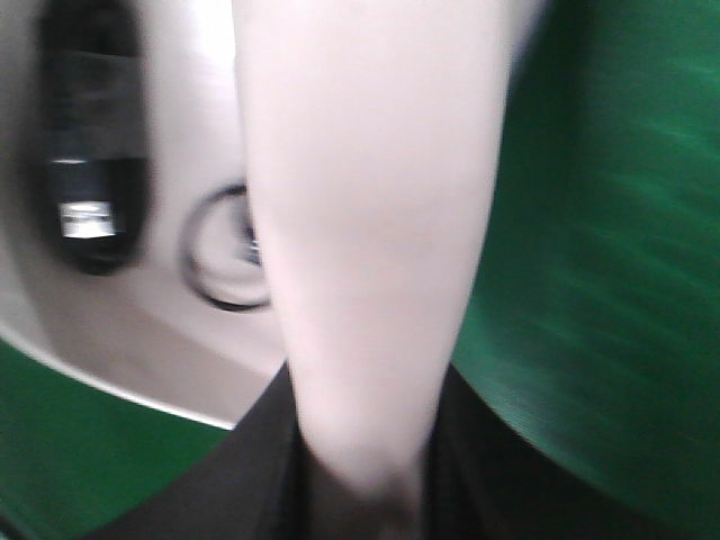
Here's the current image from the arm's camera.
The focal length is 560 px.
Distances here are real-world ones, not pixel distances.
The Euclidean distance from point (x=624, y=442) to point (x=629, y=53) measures 15 centimetres.
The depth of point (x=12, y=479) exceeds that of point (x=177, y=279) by 5 centimetres.
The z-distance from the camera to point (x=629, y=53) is 21 centimetres.
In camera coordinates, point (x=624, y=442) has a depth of 23 centimetres.
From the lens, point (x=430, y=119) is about 8 centimetres away.
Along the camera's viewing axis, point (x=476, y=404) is 9 centimetres out.
